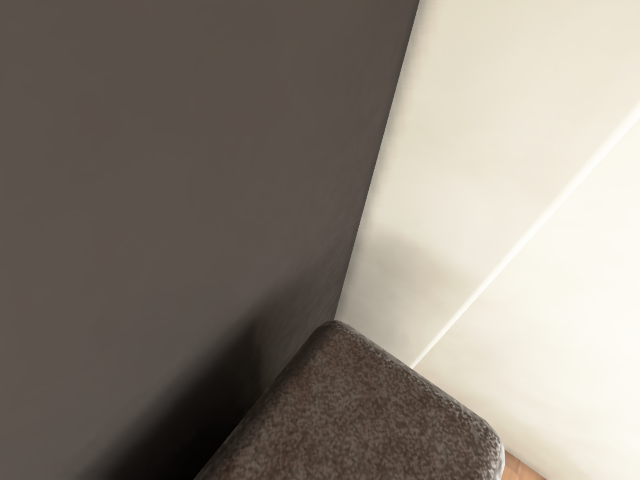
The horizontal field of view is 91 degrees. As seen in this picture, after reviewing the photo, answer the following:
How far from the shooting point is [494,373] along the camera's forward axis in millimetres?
1289

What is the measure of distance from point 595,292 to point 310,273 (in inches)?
30.43

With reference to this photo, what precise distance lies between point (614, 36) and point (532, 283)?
724 millimetres

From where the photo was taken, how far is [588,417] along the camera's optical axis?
3.691 feet

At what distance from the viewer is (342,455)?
366 millimetres

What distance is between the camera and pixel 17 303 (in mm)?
223

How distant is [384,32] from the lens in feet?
1.490

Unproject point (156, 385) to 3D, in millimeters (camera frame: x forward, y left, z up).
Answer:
(430, 222, -198)

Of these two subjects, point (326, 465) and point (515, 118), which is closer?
point (326, 465)

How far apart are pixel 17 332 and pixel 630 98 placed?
70.8 cm

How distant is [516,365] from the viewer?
1188mm

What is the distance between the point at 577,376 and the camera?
3.441ft

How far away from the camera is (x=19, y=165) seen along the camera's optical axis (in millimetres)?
184

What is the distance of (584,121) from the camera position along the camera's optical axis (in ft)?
1.510

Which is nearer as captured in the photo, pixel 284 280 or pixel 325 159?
pixel 325 159

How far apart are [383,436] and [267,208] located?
322mm

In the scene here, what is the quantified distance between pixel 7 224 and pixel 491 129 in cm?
62.1

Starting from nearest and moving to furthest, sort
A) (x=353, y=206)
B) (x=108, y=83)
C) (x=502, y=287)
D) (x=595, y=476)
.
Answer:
(x=108, y=83) → (x=353, y=206) → (x=502, y=287) → (x=595, y=476)

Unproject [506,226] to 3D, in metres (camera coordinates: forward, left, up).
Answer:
(0.625, -0.368, 0.027)

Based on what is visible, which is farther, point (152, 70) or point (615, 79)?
point (615, 79)

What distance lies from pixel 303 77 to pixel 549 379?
52.30 inches

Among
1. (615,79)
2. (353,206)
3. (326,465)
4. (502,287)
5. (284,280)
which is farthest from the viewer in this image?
(502,287)

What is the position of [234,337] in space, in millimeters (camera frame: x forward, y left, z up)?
(564, 152, -174)
